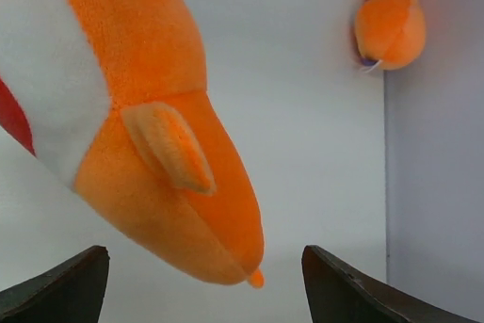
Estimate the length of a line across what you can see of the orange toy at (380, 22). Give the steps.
Real span ≈ 11.0 cm
Edges: (355, 22), (425, 22)
Span in pixels = 425 - 355 = 70 px
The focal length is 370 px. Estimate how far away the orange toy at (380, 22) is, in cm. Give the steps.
Depth = focal length * real span / span in pixels = 370 * 11.0 / 70 = 58.1 cm
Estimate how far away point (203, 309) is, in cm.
48.1
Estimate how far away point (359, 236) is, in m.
0.63
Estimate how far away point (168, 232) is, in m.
0.14
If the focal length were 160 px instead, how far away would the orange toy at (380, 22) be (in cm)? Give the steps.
Depth = focal length * real span / span in pixels = 160 * 11.0 / 70 = 25.1 cm
